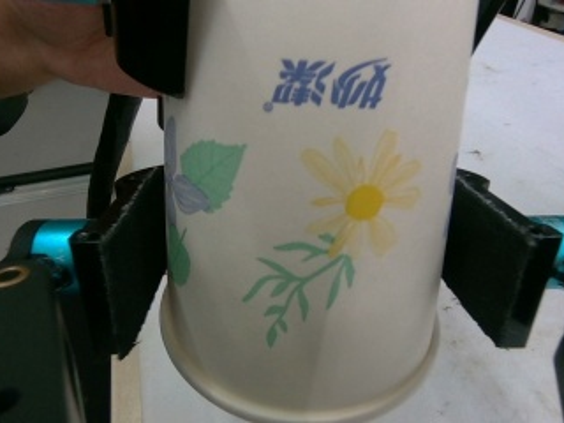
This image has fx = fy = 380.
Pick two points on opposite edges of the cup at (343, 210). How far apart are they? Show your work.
True size ≈ 6.1 cm
Endpoints: (166, 207), (448, 212)
Size in the image = √((448 - 166)² + (212 - 207)²) = 282 px
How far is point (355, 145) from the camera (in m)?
0.07
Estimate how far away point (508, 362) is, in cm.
17.0
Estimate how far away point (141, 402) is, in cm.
16.8
